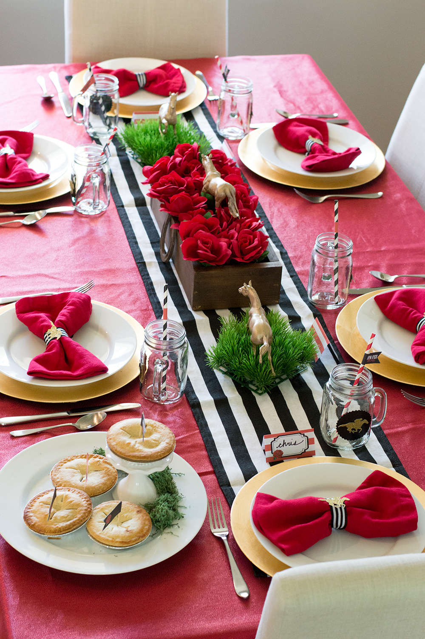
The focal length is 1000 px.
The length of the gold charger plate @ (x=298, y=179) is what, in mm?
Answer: 339 mm
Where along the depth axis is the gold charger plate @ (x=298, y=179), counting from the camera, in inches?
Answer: 93.0 in
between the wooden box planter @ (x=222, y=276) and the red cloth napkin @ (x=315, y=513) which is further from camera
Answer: the wooden box planter
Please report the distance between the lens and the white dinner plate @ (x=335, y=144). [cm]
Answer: 254.3 cm
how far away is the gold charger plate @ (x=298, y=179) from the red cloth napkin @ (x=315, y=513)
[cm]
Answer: 107.8 cm
